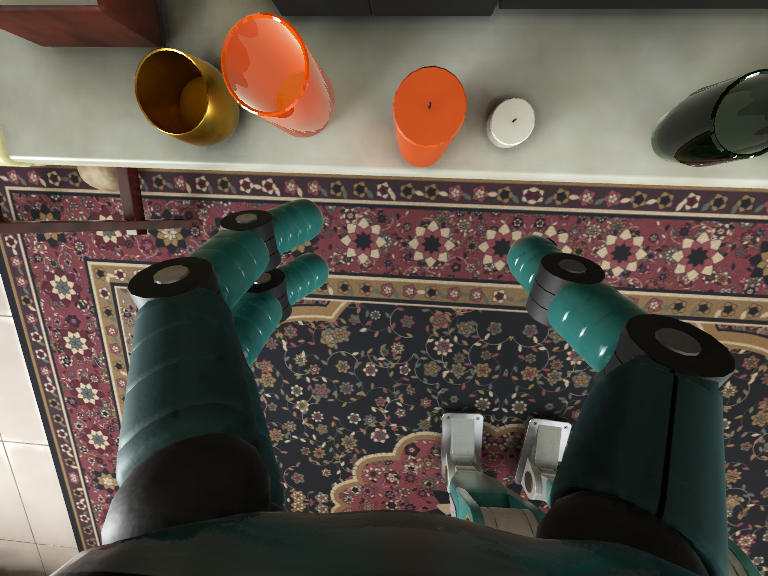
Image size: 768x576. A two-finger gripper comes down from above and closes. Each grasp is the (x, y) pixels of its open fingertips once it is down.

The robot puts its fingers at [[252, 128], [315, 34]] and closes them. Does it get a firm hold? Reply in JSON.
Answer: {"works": true}

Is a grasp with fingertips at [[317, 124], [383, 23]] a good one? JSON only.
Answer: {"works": false, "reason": "finger_hits_object"}

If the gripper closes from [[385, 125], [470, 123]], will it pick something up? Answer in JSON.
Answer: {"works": true}

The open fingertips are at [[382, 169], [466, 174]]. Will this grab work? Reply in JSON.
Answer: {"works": false, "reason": "slips"}

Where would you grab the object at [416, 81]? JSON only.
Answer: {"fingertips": [[378, 108], [476, 127]]}

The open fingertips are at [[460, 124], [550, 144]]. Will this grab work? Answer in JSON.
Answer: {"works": false, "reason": "blocked"}

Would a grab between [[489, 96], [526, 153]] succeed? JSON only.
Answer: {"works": true}

